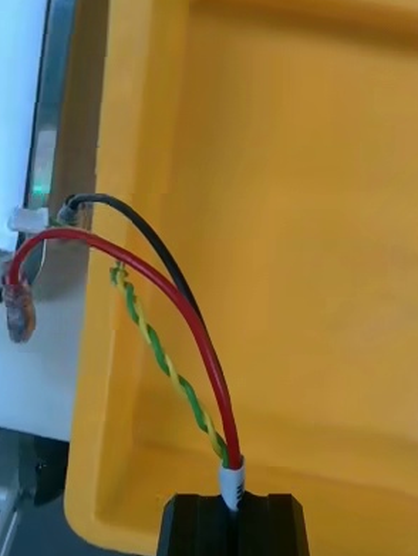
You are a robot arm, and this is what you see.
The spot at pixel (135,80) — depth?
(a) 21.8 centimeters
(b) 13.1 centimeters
(a)
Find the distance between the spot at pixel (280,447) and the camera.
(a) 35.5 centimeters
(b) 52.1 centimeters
(a)
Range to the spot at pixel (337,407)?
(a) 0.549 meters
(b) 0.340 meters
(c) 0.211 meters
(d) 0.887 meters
(b)
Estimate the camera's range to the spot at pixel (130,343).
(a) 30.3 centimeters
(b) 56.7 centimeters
(a)
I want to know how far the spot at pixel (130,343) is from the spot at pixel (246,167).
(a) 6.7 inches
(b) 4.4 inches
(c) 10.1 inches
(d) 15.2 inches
(b)
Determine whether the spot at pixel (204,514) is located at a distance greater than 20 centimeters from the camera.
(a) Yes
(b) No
(b)
